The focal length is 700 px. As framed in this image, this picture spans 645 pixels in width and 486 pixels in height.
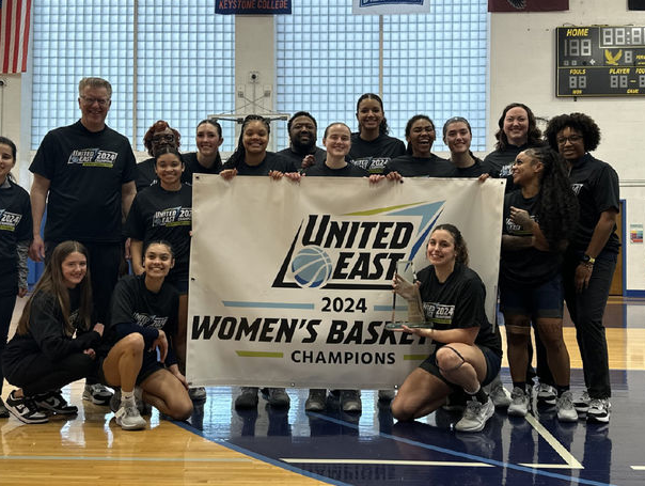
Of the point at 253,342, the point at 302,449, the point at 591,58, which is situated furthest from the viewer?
the point at 591,58

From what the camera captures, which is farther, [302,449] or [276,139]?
[276,139]

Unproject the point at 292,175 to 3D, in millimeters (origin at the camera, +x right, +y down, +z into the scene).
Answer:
(-204, -450, 4650)

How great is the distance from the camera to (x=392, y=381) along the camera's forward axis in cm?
467

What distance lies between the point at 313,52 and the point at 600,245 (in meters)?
12.0

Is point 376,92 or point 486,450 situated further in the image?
point 376,92

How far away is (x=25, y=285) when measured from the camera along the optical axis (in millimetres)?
4603

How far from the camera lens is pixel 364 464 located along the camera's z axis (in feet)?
12.1

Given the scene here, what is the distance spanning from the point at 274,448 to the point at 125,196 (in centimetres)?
214

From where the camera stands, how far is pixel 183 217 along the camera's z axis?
15.6ft

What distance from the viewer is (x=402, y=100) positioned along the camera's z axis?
50.9 ft

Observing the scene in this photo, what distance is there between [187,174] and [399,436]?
7.77ft

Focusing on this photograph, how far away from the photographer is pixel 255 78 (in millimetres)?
15139

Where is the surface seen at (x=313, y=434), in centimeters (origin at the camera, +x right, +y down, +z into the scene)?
(-6, 116, 426)

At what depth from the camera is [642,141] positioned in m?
14.7

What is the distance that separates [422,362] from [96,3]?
13988mm

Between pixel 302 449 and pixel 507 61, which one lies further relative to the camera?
pixel 507 61

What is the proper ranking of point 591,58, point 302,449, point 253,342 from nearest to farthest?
1. point 302,449
2. point 253,342
3. point 591,58

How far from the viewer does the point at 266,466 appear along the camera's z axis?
365 cm

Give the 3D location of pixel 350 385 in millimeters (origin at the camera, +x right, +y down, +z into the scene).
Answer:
(188, 946, 4674)

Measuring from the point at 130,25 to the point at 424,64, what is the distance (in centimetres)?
673

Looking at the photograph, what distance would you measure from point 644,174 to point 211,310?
12727 mm

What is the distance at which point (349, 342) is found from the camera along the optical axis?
4658mm
